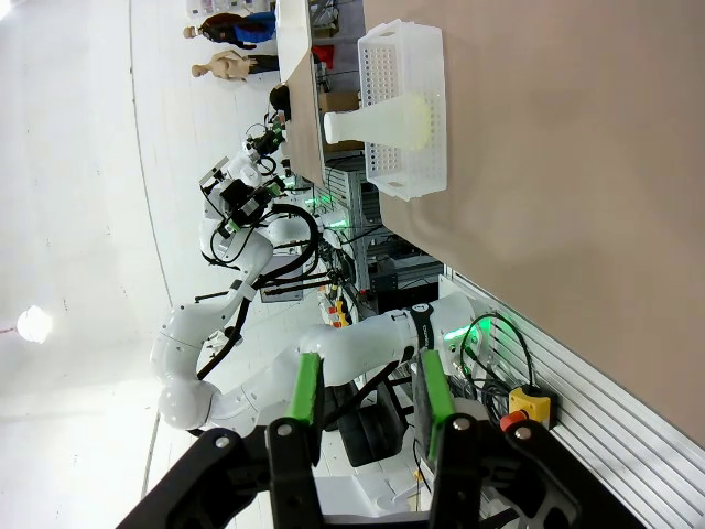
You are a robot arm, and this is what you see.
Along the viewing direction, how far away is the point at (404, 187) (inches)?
26.3 in

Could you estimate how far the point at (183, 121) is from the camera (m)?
3.560 m

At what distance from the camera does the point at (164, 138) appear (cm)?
354.6 cm

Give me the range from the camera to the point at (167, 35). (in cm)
320.6 cm

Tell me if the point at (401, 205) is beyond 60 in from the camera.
no

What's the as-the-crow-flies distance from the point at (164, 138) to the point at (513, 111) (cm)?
392.4 cm

